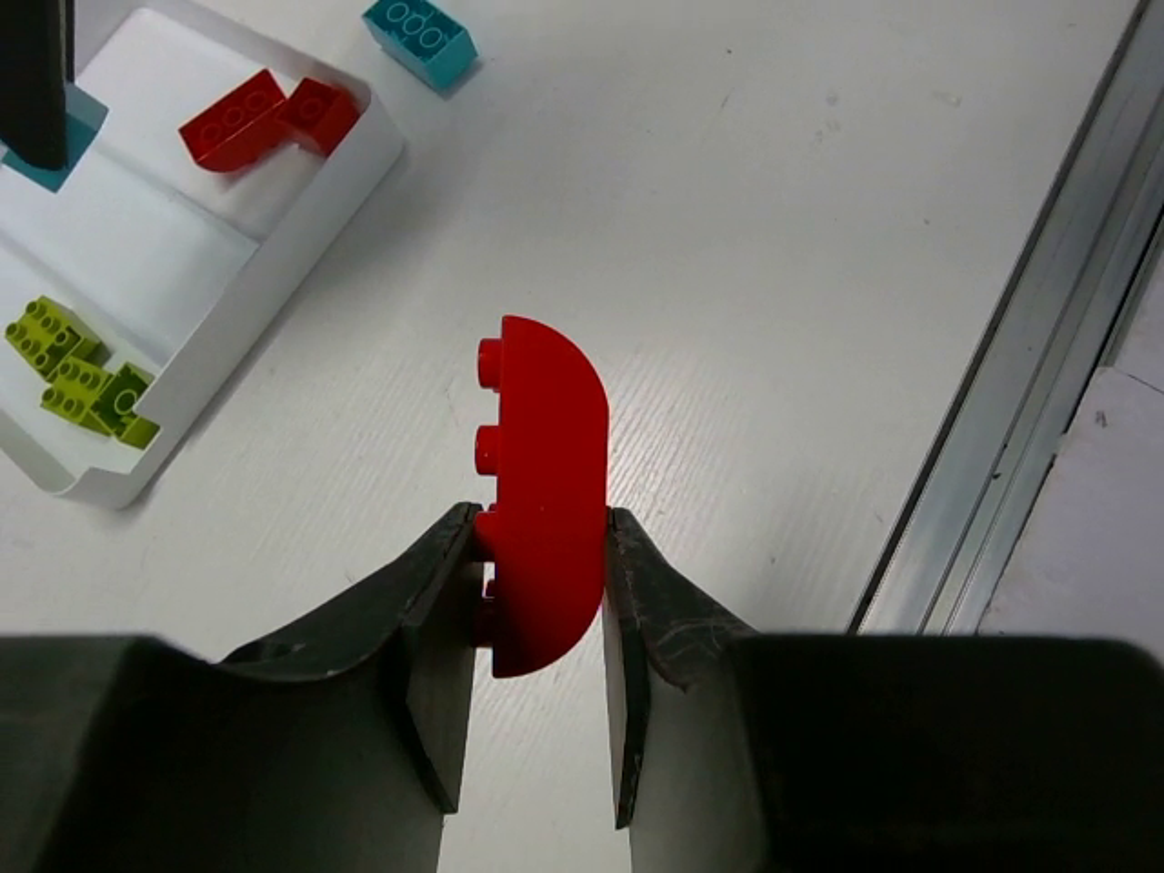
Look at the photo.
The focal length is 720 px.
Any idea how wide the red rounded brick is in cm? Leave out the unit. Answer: 1.9
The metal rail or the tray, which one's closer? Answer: metal rail
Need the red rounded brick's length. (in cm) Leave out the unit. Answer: 6.2
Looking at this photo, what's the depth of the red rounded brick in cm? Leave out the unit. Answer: 12.6
